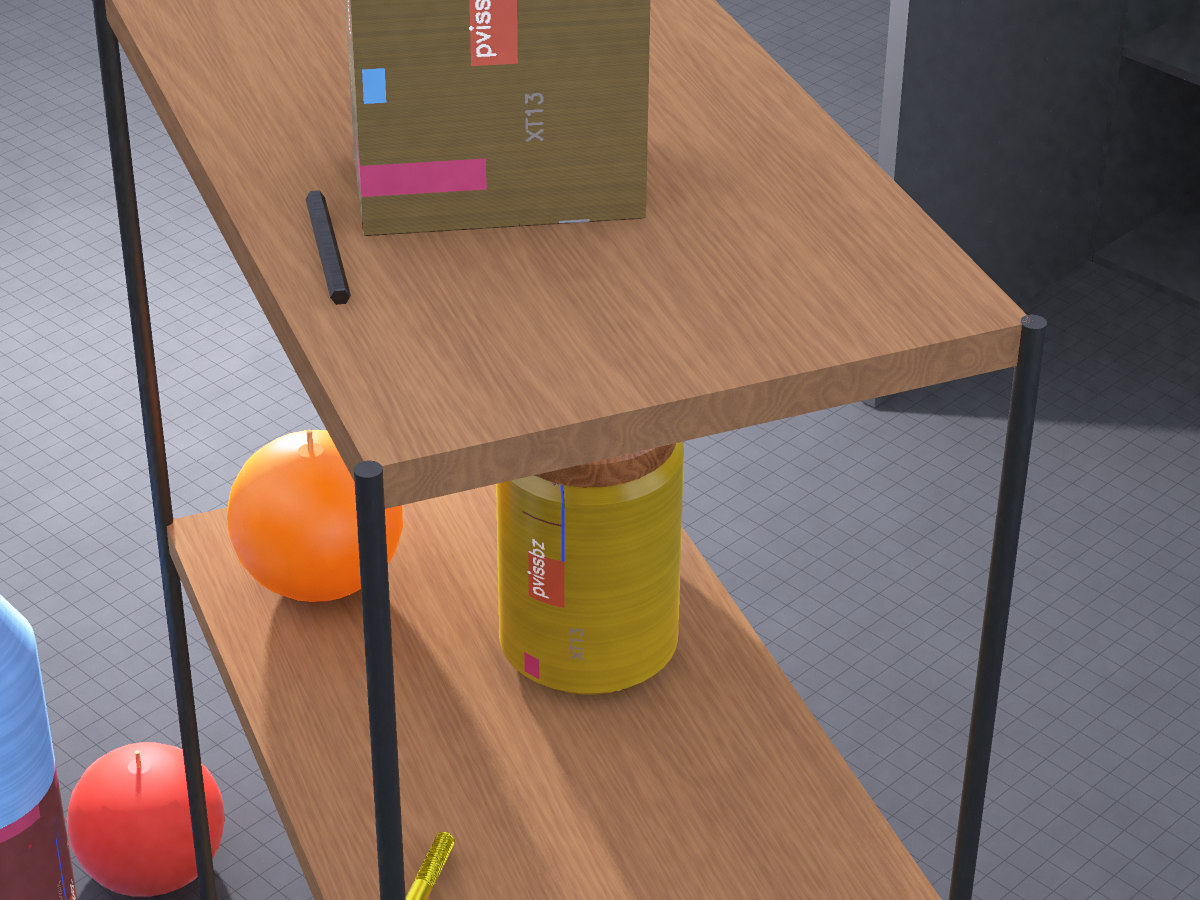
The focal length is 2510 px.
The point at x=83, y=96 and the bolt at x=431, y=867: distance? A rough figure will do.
130cm

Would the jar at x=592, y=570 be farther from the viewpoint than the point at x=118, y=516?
No

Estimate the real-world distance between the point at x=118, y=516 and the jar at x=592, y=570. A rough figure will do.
70cm

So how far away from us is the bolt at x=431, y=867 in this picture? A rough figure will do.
97cm

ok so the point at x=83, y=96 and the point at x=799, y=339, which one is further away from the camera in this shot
The point at x=83, y=96

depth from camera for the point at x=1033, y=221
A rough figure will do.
183cm

